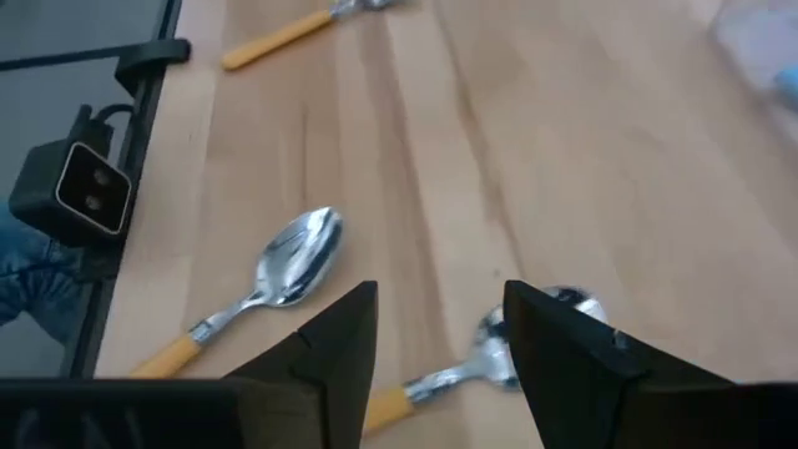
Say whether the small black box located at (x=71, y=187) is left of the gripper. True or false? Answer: true
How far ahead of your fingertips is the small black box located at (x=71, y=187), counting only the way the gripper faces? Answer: Still 10.5 centimetres.
